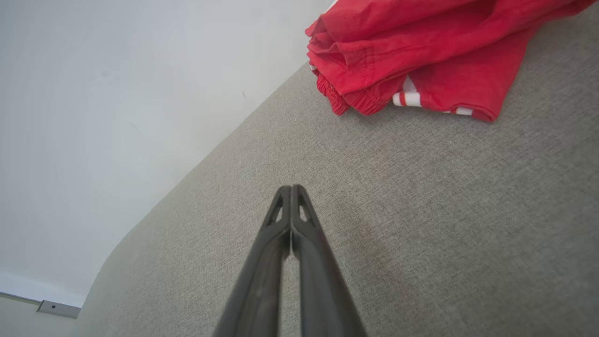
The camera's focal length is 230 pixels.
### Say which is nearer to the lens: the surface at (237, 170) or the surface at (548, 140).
The closer one is the surface at (548, 140).

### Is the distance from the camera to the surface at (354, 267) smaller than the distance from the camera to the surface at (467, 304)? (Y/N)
N

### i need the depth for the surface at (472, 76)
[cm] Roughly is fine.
It's about 13 cm away.

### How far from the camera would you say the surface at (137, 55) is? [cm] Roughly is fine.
46 cm from the camera.

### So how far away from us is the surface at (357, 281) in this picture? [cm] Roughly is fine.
I'd say 13 cm.

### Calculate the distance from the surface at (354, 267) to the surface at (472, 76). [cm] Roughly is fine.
About 13 cm apart.

